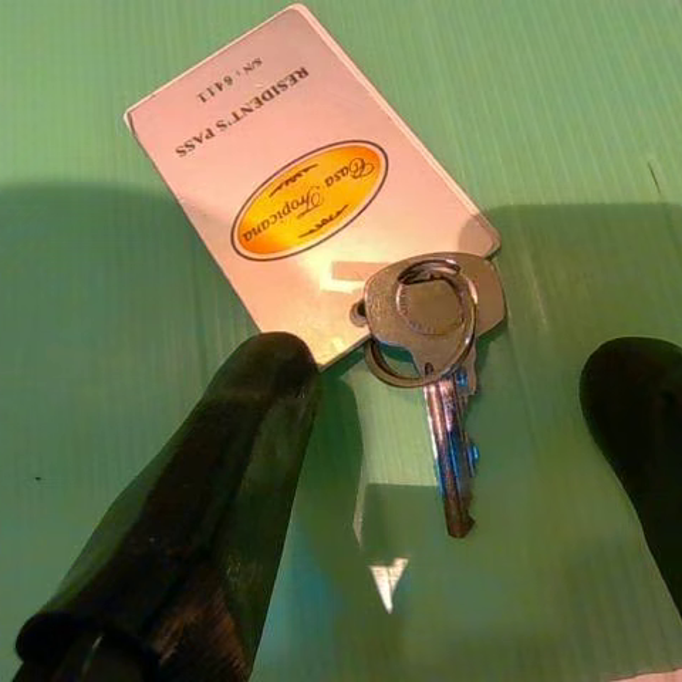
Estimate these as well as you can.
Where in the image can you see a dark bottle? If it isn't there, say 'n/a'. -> n/a
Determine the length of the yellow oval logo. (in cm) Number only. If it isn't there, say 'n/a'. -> 3.7
